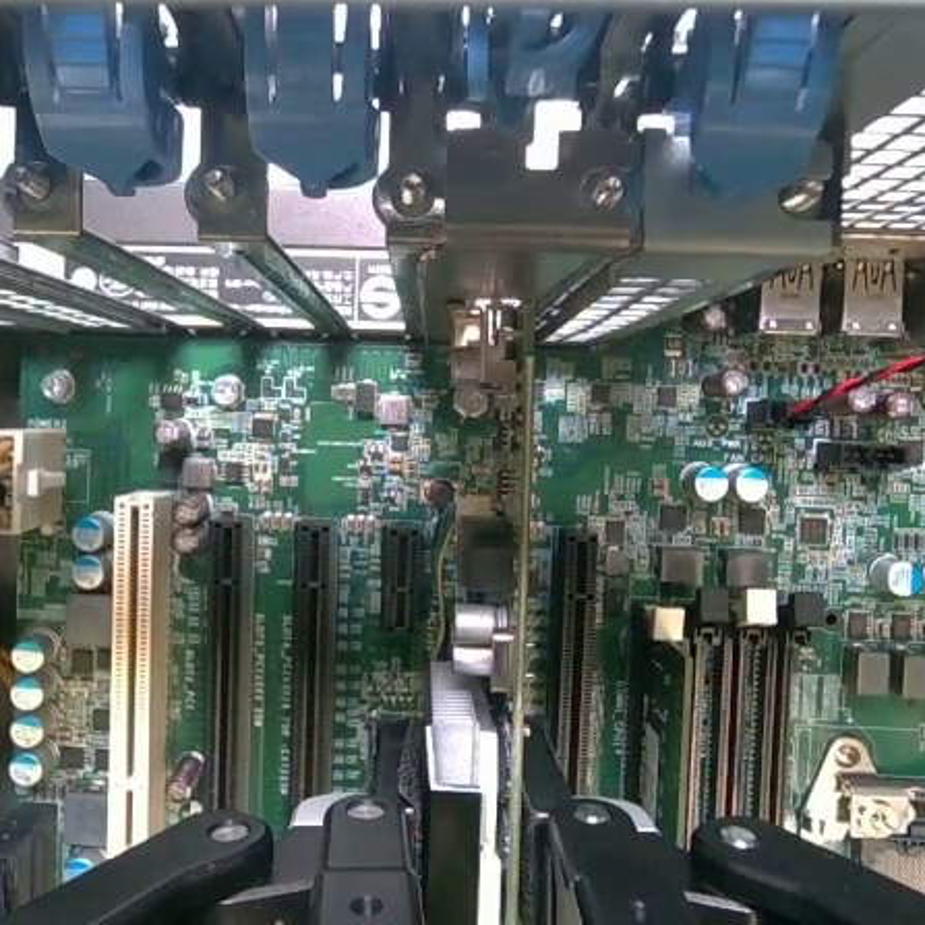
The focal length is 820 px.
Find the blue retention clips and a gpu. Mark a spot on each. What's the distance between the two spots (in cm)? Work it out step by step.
Blue retention clips: pixel (305, 85), depth ≈ 7.2 cm
Gpu: pixel (474, 634), depth ≈ 13.5 cm
Gap in the image plane ≈ 6.7 cm
Depth gap = 13.5 − 7.2 = 6.3 cm
Straight-line distance = √(gap in the image plane² + depth gap²) = √(6.7² + 6.3²) = 9.2 cm
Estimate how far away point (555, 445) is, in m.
0.196
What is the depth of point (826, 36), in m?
0.070
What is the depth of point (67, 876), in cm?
19.5
